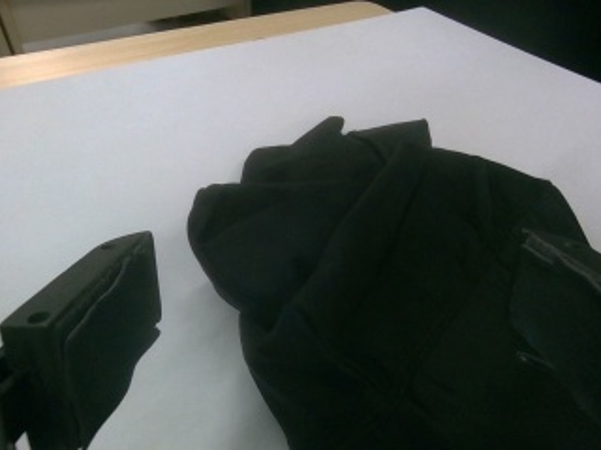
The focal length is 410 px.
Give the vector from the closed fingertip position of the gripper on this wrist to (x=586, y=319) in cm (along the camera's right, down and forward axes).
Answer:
(4.3, 0.9, -4.1)

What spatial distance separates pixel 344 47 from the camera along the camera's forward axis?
434mm

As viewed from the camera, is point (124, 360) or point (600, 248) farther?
point (600, 248)

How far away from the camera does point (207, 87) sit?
1.119 feet

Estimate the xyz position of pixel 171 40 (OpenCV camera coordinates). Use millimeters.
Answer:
(-141, -202, 441)

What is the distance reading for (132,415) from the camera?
15.6 cm

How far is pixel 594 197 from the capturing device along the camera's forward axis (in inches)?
11.79

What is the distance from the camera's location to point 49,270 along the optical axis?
0.196 m

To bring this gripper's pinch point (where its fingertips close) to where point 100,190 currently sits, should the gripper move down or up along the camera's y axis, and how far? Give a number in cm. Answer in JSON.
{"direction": "up", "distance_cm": 2.8}

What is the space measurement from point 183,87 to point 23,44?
1.265 metres

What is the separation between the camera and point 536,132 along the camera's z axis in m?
0.358

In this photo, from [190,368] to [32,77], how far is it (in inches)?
12.80

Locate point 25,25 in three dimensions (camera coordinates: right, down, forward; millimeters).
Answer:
(-838, -609, 1216)

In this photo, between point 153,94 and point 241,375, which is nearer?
point 241,375

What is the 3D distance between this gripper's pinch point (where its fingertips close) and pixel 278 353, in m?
0.065

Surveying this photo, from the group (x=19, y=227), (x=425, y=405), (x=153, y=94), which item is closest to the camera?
(x=425, y=405)

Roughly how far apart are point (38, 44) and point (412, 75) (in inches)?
53.19

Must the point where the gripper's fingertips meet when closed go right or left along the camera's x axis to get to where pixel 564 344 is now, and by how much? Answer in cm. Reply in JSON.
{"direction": "right", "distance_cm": 4.3}

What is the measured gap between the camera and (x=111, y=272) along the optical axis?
0.242 ft

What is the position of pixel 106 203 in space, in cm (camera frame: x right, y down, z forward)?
(-11.2, -1.2, 23.3)

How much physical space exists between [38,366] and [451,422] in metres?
0.155

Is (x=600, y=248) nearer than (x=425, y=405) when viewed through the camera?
No

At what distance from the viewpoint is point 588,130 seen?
372mm

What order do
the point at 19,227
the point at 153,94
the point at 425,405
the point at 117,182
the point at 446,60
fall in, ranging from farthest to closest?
the point at 446,60
the point at 153,94
the point at 117,182
the point at 19,227
the point at 425,405

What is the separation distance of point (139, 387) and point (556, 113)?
16.46 inches

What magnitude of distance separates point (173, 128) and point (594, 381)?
0.924 ft

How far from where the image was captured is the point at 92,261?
0.250 ft
